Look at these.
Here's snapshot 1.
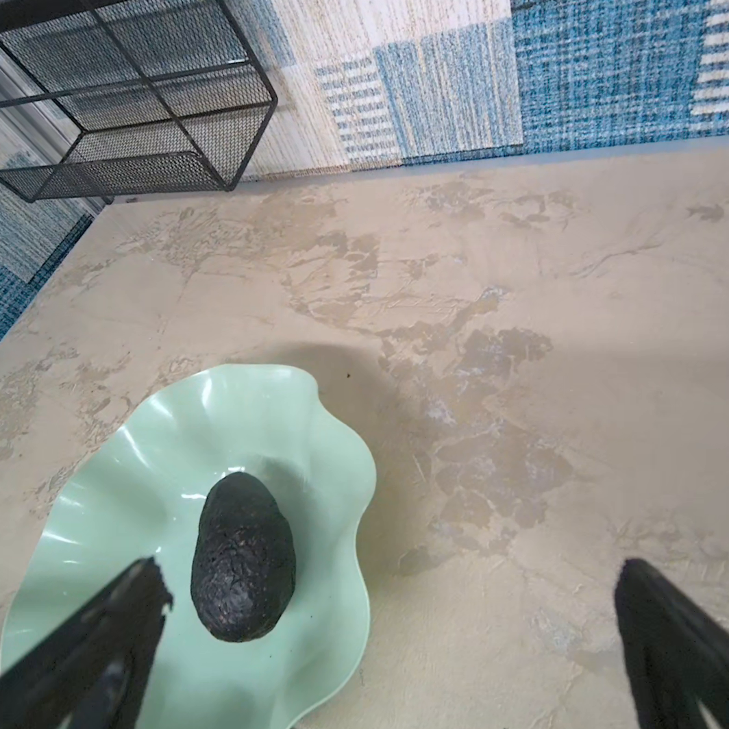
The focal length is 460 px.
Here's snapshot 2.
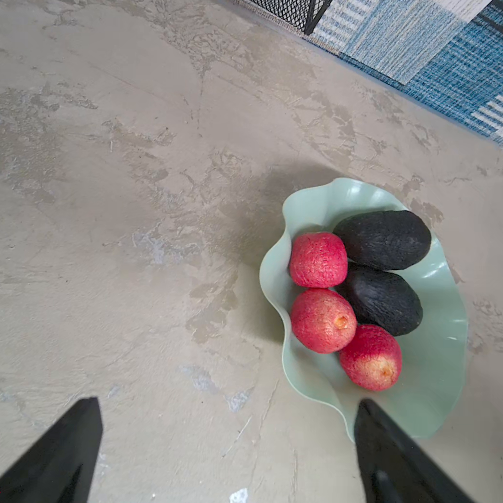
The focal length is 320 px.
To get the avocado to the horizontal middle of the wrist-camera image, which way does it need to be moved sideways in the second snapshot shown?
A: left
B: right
A: left
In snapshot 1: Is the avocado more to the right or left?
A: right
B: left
B: left
